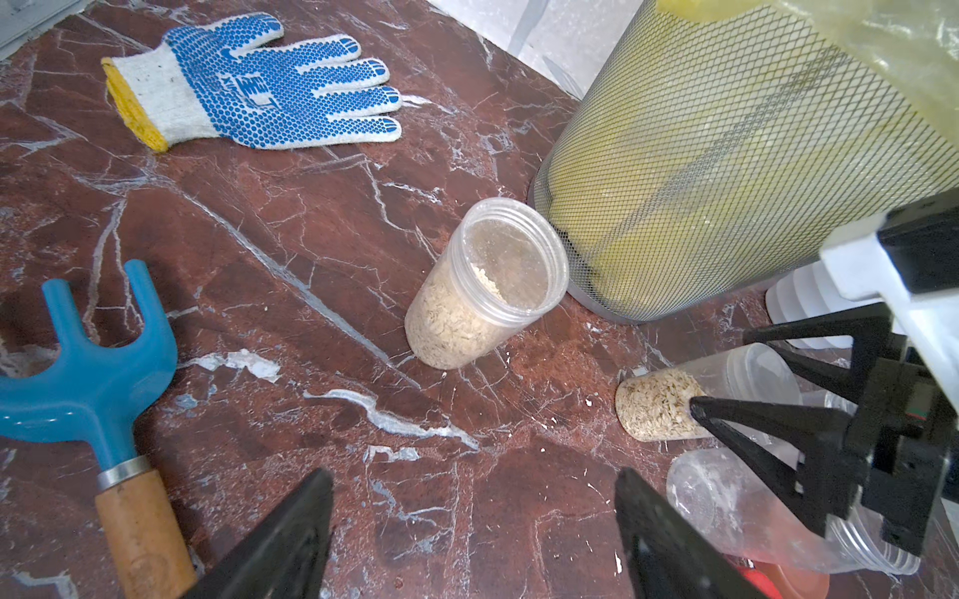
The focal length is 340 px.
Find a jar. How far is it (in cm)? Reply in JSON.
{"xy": [504, 233], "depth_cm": 18.8}
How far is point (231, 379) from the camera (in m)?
0.206
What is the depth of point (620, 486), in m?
0.094
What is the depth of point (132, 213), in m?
0.218
